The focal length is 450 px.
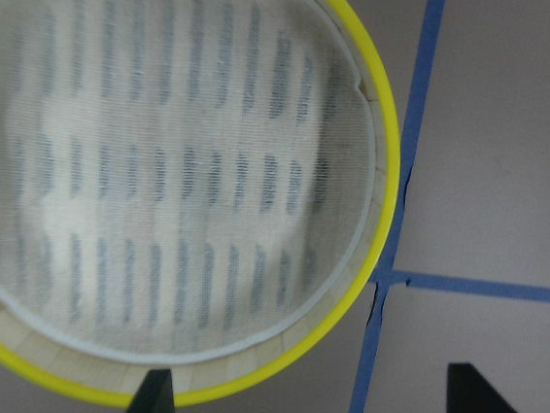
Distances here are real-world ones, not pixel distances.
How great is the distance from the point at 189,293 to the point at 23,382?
4.94 inches

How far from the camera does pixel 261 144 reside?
0.250 m

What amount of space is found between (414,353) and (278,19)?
0.727 ft

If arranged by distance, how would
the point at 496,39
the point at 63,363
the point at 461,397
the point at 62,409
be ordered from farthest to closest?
1. the point at 62,409
2. the point at 496,39
3. the point at 63,363
4. the point at 461,397

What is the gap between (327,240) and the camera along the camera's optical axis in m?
0.260

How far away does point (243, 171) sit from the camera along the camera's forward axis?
25.2 cm

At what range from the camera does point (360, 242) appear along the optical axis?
25.2cm

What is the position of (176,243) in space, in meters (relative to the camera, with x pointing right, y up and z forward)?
(-0.056, -0.021, 0.254)

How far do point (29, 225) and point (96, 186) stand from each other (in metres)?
0.042

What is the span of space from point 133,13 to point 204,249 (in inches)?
5.15

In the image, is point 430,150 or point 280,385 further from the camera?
point 280,385

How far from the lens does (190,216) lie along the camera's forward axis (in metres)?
0.253

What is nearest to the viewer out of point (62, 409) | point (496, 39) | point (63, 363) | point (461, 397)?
point (461, 397)

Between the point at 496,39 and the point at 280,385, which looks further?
the point at 280,385

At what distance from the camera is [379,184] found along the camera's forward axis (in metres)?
0.245

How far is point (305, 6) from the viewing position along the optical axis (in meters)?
0.235

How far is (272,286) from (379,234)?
0.234 feet

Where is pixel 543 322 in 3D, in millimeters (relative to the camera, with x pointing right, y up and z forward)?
(177, -76, 294)

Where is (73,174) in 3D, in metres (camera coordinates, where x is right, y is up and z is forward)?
(-0.109, 0.017, 0.243)

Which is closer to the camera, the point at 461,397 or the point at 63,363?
the point at 461,397

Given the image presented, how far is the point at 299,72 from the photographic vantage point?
245 mm

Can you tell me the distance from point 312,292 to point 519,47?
0.601ft

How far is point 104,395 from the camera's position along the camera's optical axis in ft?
0.736
